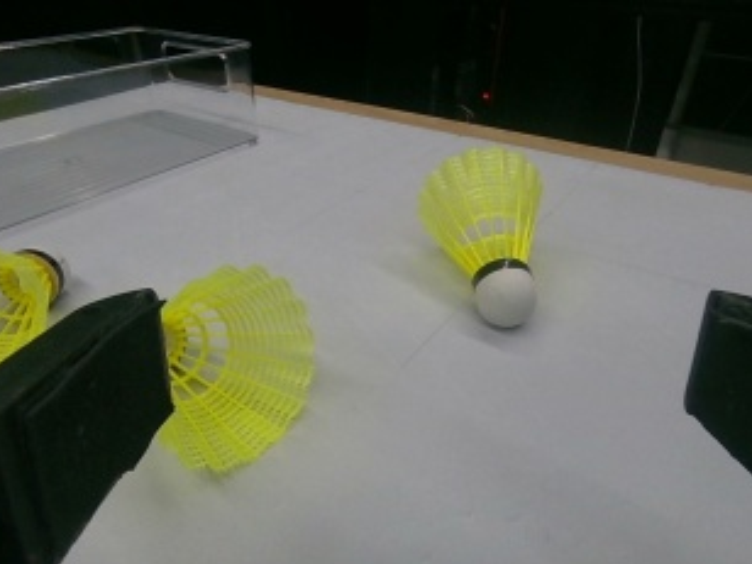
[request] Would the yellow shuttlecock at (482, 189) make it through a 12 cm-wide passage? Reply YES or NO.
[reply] YES.
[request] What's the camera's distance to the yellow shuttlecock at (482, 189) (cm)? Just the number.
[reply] 25.0
